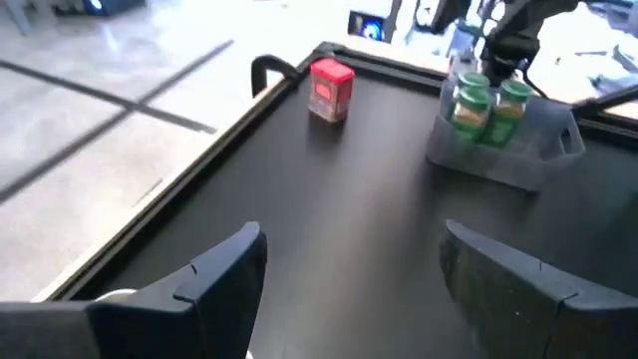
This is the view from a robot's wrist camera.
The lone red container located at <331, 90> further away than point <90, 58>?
No
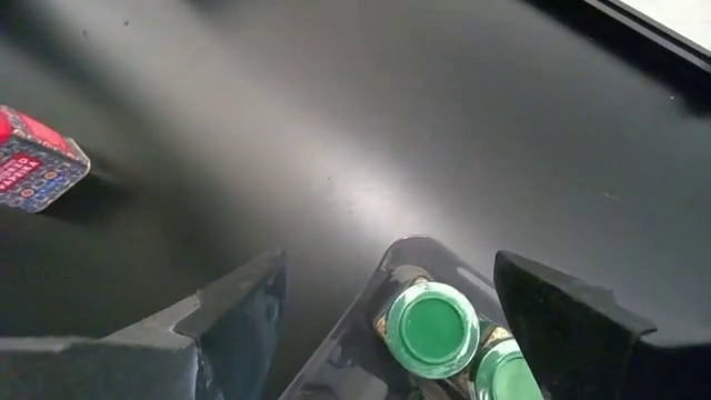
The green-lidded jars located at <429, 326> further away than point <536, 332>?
Yes
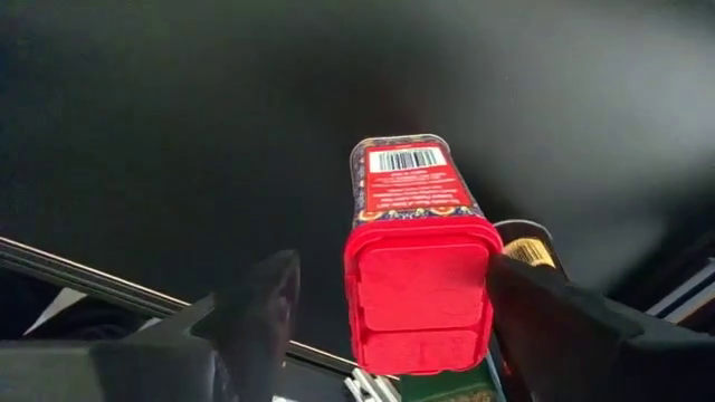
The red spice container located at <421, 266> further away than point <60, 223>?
No
